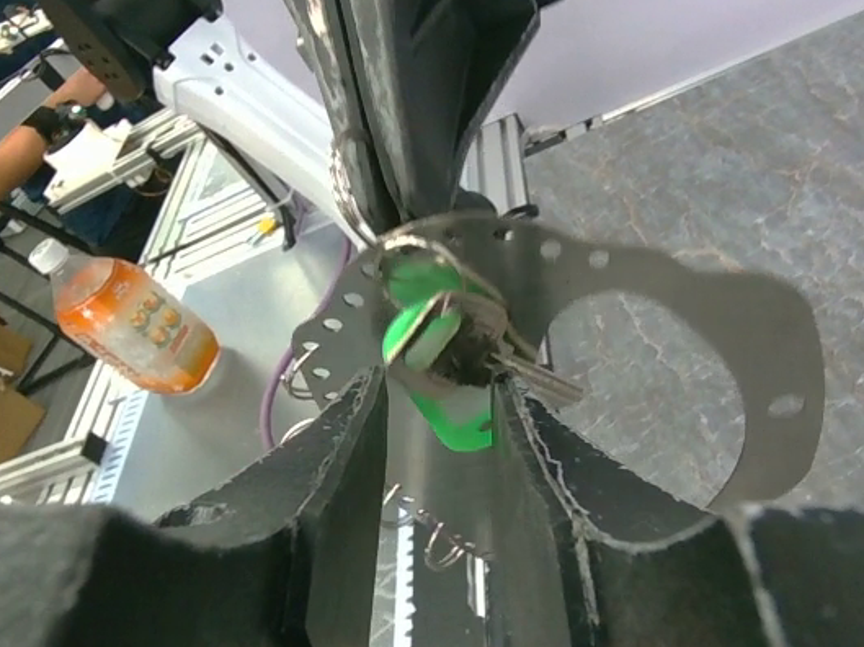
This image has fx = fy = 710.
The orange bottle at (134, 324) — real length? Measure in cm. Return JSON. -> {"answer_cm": 17.7}
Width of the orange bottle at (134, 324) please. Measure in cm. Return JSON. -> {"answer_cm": 9.2}
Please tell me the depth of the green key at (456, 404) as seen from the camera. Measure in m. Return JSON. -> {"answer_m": 0.142}
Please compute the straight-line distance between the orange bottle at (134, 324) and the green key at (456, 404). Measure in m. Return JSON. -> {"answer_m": 0.610}
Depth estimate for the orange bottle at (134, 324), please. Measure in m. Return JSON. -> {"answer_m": 0.674}
